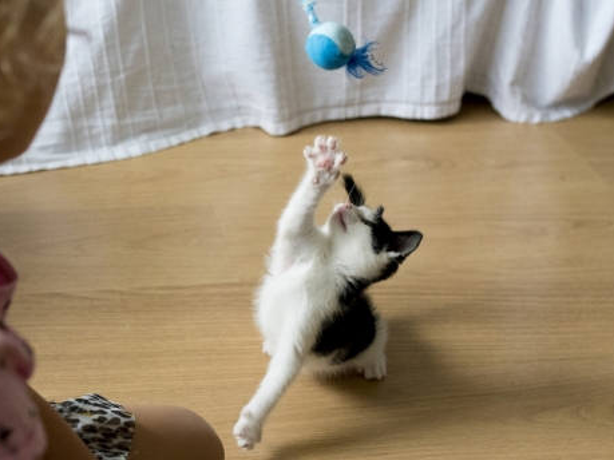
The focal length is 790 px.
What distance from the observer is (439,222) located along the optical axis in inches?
49.5

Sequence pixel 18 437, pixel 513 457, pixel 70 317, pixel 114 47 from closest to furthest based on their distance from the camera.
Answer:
pixel 18 437 < pixel 513 457 < pixel 70 317 < pixel 114 47

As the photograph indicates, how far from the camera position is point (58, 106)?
53.3 inches

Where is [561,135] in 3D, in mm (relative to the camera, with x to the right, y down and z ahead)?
(483, -179, 1520)

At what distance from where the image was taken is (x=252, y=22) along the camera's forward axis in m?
1.37

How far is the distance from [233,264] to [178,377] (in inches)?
9.6

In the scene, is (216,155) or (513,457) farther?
(216,155)

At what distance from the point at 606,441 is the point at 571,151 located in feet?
2.31

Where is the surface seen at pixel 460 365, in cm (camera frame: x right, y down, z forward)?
(20, 17, 100)

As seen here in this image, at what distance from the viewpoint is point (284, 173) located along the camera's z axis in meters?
1.37

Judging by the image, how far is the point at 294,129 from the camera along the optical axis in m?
1.49

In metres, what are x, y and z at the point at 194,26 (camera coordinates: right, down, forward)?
(-0.20, -0.36, 1.42)

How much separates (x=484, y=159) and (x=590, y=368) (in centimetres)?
53

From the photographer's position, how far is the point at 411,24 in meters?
1.46

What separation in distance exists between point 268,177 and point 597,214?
0.54m

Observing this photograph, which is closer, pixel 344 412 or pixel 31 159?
pixel 344 412

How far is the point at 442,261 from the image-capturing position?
46.5 inches

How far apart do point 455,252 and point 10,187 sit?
2.43 feet

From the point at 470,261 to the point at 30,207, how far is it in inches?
27.5

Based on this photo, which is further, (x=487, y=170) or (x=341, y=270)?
(x=487, y=170)

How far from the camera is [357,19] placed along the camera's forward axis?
4.69 ft

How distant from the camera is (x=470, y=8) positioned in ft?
4.77

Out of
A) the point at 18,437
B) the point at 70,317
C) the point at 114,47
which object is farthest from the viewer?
the point at 114,47
